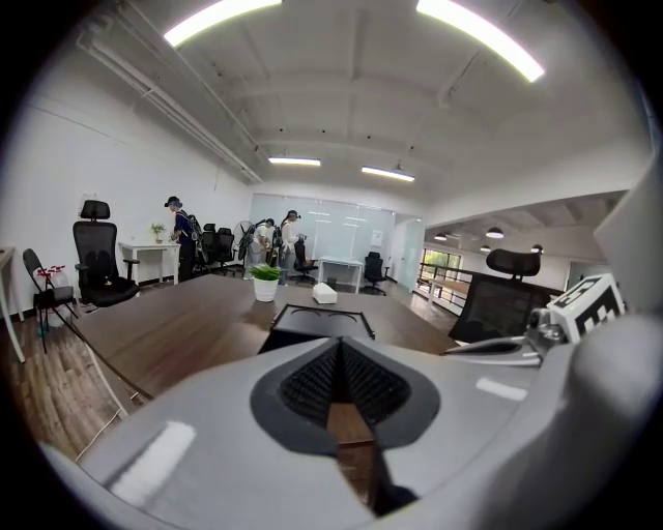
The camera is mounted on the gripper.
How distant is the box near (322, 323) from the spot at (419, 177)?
Best guess: 16.6 ft.

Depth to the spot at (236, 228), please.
12.4 ft or so.

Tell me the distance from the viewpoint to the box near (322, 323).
It's 1.2 ft away.

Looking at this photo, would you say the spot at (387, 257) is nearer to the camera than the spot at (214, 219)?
No.

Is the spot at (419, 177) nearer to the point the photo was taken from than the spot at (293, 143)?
No.

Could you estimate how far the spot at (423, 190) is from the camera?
Roughly 13.2 ft.

